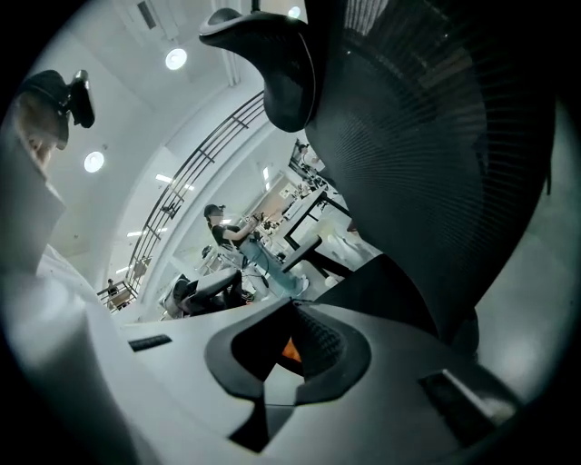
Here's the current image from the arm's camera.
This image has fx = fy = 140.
> What distance is point 206,157 from the camera at? Reply in plain English.
Close to 286 centimetres.
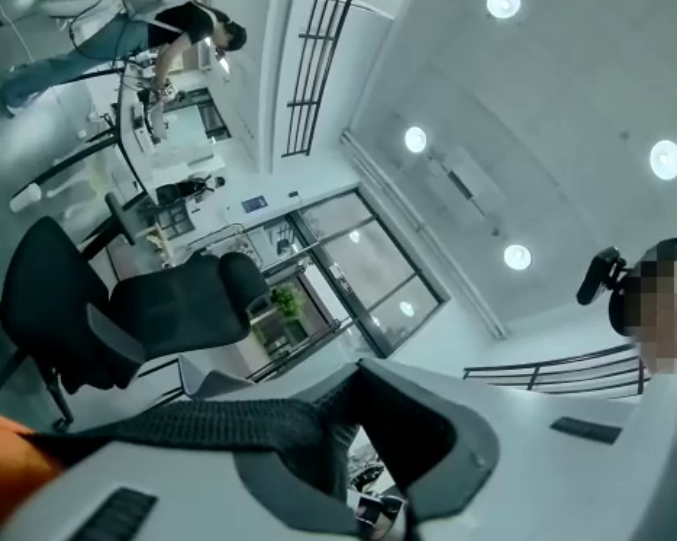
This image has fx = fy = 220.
> What distance is point 426,314 from the camera at? Reply in plain English.
Close to 443 centimetres.
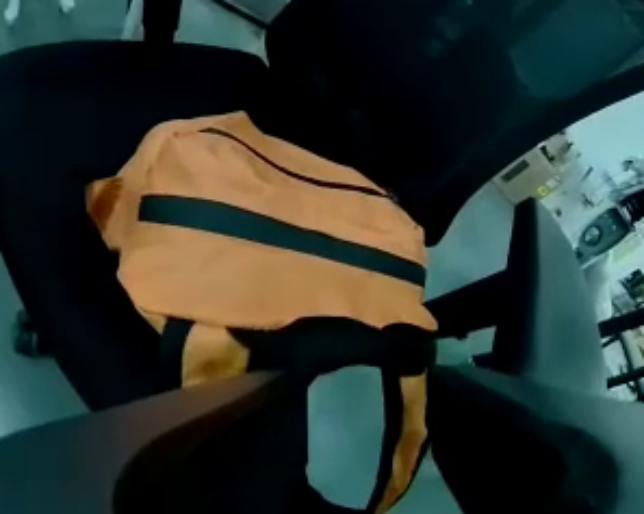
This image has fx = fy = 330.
> What distance is point 79,172 from the camera at? Reply in plain English.
Close to 28 centimetres.
